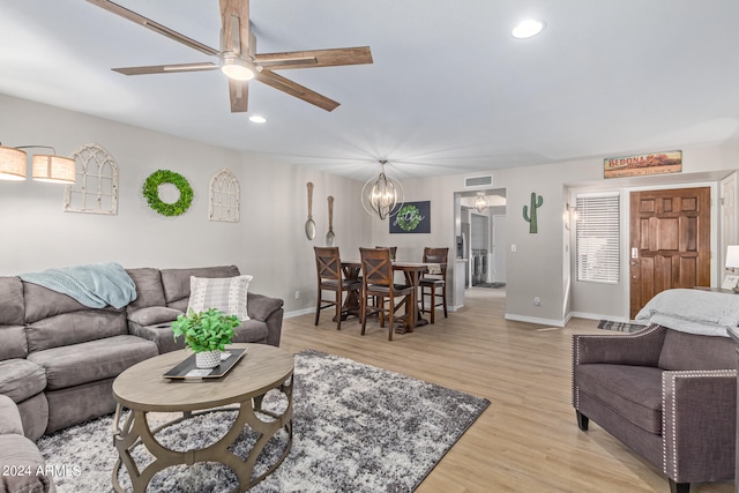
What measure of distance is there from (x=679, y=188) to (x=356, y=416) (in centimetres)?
541

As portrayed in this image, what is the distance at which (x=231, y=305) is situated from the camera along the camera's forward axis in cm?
333

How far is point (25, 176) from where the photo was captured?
271 centimetres

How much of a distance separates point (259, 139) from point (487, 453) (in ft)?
12.3

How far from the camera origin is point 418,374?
10.2ft

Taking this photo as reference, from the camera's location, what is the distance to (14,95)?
9.46ft

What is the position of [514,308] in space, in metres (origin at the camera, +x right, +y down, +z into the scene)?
(2.26, 0.97, 5.40)

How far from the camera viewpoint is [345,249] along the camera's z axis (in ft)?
21.1

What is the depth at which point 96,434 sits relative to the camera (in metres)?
2.12

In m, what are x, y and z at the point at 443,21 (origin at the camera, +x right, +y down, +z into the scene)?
(0.40, -1.20, 1.85)

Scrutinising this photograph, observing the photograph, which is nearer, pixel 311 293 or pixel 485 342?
pixel 485 342

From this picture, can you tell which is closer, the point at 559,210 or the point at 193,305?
the point at 193,305

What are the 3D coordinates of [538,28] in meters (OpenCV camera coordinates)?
(0.92, -1.19, 1.89)

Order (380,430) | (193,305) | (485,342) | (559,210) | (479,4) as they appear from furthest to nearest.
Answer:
(559,210)
(485,342)
(193,305)
(380,430)
(479,4)

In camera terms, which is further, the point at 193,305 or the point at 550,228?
the point at 550,228

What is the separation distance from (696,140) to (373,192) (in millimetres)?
3752

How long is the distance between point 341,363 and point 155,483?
6.03 ft

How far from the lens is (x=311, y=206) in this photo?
5.68m

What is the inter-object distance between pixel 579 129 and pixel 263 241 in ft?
13.4

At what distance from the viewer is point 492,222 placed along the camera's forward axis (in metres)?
9.88

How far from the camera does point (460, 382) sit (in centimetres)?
294

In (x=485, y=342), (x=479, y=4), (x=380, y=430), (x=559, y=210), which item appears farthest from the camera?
(x=559, y=210)

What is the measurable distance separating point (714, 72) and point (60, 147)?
5.21 metres
